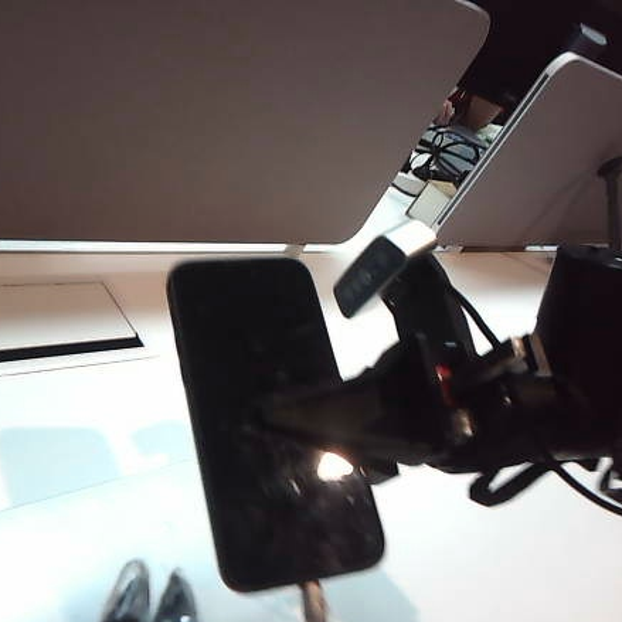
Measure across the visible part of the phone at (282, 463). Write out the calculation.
Physical size ≈ 15.9 cm
Endpoints: (242, 260), (306, 579)
Size in the image = sqrt((306 - 242)^2 + (579 - 260)^2) = 325 px
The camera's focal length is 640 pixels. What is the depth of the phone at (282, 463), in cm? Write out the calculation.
Distance from the camera = focal length * physical size / size in the image = 640 * 15.9 / 325 = 31.3 cm
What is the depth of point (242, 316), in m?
0.324
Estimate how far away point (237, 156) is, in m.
0.647
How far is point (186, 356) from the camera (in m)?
0.312
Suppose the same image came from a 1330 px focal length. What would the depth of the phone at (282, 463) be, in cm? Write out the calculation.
Distance from the camera = focal length * physical size / size in the image = 1330 * 15.9 / 325 = 65.1 cm
